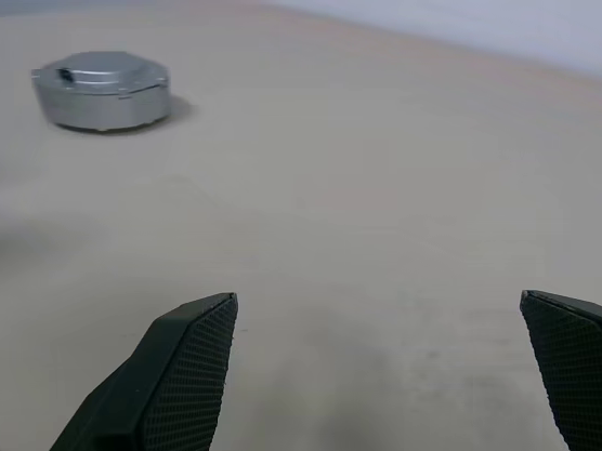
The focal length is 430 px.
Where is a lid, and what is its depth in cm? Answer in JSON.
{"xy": [86, 73], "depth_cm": 26.9}
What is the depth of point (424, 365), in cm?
15.7
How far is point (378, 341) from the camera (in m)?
0.163
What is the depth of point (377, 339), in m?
0.164
